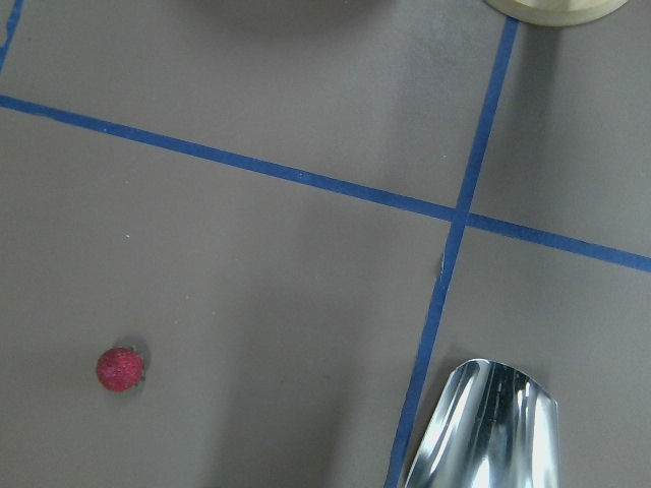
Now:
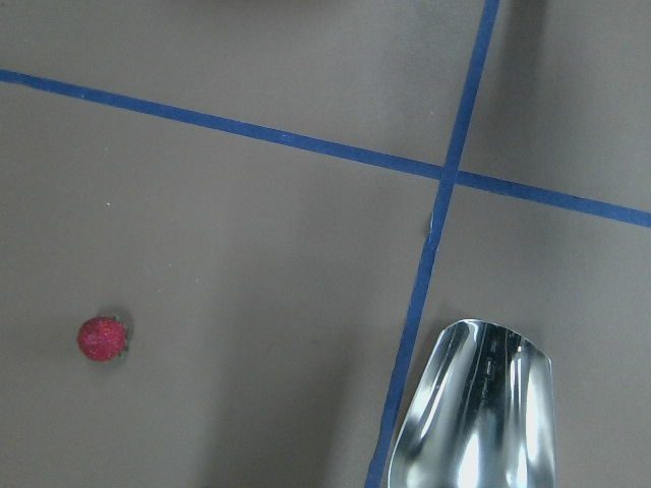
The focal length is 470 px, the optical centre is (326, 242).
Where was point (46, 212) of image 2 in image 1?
[66, 243]
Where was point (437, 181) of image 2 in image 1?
[449, 222]
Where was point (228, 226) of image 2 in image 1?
[244, 261]
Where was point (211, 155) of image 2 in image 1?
[229, 191]
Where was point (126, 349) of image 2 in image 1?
[143, 379]
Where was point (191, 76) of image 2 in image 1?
[211, 114]
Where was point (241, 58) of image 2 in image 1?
[260, 97]
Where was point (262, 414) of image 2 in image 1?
[275, 446]
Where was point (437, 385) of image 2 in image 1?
[447, 423]
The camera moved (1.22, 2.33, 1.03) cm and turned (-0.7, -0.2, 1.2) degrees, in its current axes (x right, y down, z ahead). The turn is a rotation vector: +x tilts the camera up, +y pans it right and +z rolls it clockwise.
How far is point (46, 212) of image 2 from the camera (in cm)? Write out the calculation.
Same point in image 1: (66, 243)
Lens distortion: small
Without the rotation = (66, 243) rotated by (0.7, 0.2, -1.2) degrees = (68, 243)
Disparity in y = 243 - 212 = 31 px
Pixels from centre = 243 - 242 = 1 px
Depth = (focal length * move down - pixels from centre * move ahead) / disparity = (470 * 2.33 - 1 * 1.03) / 31 = (1095.1 - 1.03) / 31 = 1094.07 / 31 = 35.3 cm
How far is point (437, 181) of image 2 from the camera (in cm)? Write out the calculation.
Same point in image 1: (449, 222)
Lens distortion: small
Without the rotation = (449, 222) rotated by (0.7, 0.2, -1.2) degrees = (450, 214)
Disparity in y = 214 - 181 = 33 px
Pixels from centre = 214 - 242 = -28 px
Depth = (focal length * move down - pixels from centre * move ahead) / disparity = (470 * 2.33 - (-28) * 1.03) / 33 = (1095.1 - (-28.84)) / 33 = 1123.94 / 33 = 34.1 cm
